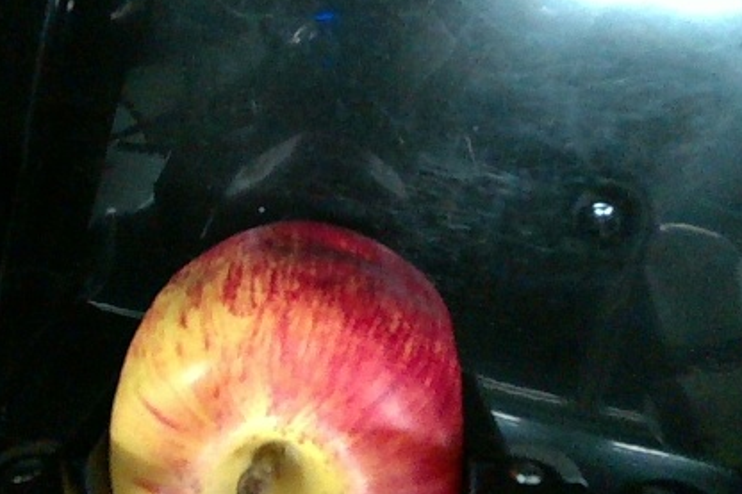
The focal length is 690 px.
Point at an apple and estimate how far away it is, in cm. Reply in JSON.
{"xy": [288, 434], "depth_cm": 11.6}
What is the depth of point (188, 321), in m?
0.120
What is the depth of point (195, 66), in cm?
17.1
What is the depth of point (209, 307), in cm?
12.0
